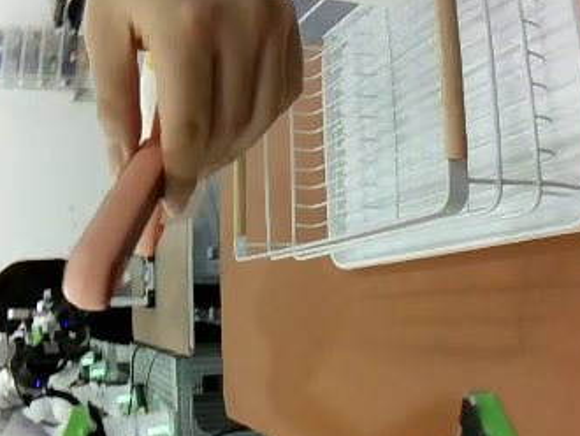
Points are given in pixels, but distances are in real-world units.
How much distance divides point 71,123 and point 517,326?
17.554ft

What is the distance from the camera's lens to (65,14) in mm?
5143

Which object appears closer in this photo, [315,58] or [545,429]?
[545,429]

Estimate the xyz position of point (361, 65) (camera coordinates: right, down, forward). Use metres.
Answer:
(0.086, -0.186, 0.764)

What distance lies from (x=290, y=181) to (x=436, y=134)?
0.360 m

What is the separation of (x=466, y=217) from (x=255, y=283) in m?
0.573

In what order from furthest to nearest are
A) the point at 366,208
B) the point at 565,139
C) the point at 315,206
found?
the point at 315,206, the point at 366,208, the point at 565,139

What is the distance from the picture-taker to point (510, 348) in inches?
20.11

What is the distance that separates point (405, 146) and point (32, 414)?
0.927m

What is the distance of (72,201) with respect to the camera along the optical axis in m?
5.292

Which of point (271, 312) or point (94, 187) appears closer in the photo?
point (271, 312)

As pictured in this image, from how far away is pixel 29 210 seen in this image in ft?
16.779

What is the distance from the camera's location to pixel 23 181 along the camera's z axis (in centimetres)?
511.2

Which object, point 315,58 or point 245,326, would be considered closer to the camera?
point 315,58

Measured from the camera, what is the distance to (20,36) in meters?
5.156

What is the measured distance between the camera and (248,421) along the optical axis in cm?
109.2

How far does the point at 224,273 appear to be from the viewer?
4.035 ft

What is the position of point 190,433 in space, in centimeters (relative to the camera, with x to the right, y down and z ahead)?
(-33.7, 72.3, 205.3)

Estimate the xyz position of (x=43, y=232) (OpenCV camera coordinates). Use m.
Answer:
(-2.092, 0.108, 5.147)

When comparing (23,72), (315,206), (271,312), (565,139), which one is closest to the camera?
(565,139)

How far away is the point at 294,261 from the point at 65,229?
471.8cm

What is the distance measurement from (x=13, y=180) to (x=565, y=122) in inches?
207.84

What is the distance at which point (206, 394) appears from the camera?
2.193m
